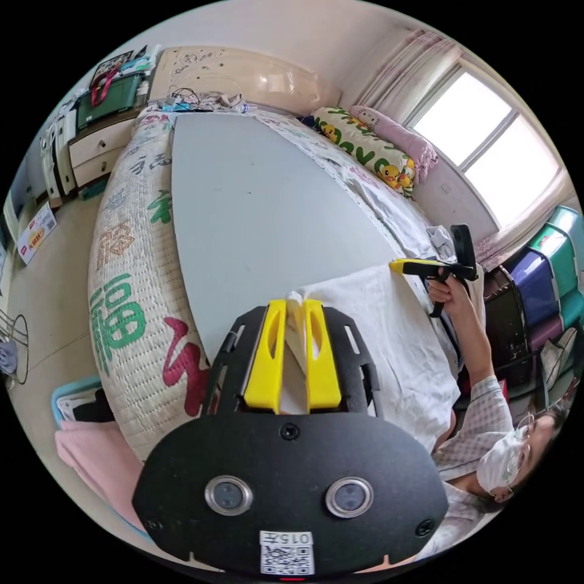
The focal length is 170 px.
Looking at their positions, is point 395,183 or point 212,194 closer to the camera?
point 212,194

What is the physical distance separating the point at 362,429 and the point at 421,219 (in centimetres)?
156.1

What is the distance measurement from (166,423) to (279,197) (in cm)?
42.3

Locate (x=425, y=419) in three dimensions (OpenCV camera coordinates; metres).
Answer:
(0.242, 0.223, 0.205)

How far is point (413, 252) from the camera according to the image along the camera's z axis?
511mm

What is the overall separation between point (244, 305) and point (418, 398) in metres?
0.329

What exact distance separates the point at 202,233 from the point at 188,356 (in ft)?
0.562

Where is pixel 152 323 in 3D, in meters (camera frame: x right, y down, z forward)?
(-0.165, 0.030, 0.159)

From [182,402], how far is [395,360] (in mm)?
309

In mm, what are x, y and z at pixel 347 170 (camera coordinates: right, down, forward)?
(272, -635, 685)

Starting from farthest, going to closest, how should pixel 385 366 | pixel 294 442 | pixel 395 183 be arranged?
pixel 395 183, pixel 385 366, pixel 294 442

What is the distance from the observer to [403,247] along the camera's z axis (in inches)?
20.17

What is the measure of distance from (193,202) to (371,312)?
0.359 metres

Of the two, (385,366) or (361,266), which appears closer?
(385,366)

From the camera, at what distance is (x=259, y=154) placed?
1.362 feet

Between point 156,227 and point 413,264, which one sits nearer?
point 156,227

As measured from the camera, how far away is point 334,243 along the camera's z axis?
329mm

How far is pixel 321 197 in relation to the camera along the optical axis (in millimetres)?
407

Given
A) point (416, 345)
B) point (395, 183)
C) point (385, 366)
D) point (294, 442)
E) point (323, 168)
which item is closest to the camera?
point (294, 442)

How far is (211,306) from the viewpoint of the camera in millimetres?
185

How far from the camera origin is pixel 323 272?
0.916 feet

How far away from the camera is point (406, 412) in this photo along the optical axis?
0.201 meters

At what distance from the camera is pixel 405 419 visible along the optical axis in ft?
0.647
